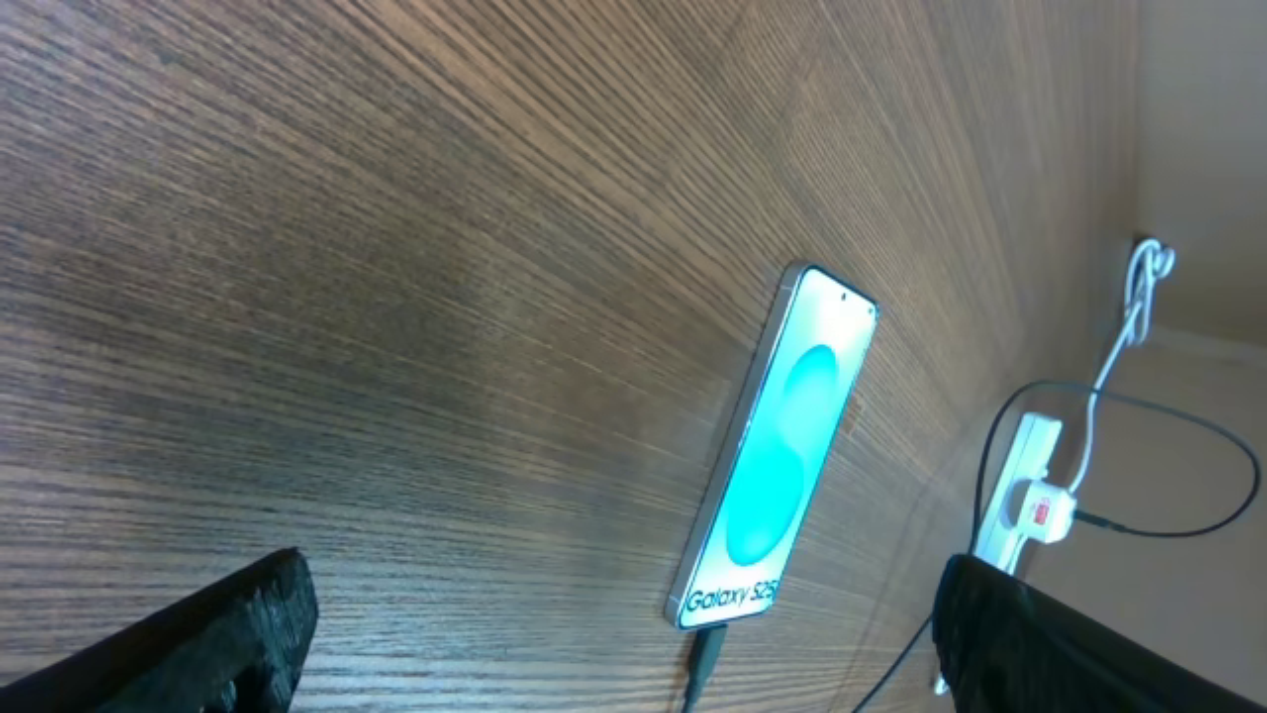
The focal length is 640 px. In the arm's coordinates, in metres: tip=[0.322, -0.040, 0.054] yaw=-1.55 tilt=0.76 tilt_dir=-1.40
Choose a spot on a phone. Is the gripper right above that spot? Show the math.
Phone: at (820, 327)
Spot straight below the gripper: (408, 425)
Offset right in the image ≈ 0.163 m
Offset up in the image ≈ -0.009 m (measured in the arm's xy plane; from this camera angle, the point appears above the landing spot)
Image right, in the arm's axes = (cos(yaw), sin(yaw)) = (cos(-1.55), sin(-1.55)) = (0.021, -1.000)
Image up, in the arm's axes = (-sin(yaw), cos(yaw)) = (1.000, 0.021)
Move = offset right × image right + offset up × image up = 0.163 × (0.021, -1.000) + (-0.009) × (1.000, 0.021) = (-0.006, -0.163) m
New position = tip + move = (0.322, -0.040) + (-0.006, -0.163) = (0.316, -0.203) m
Distance to move = √((-0.006)² + (-0.163)²) = 0.163 m
Lined up (within 0.02 m)? 0.163 ≥ 0.02, so no
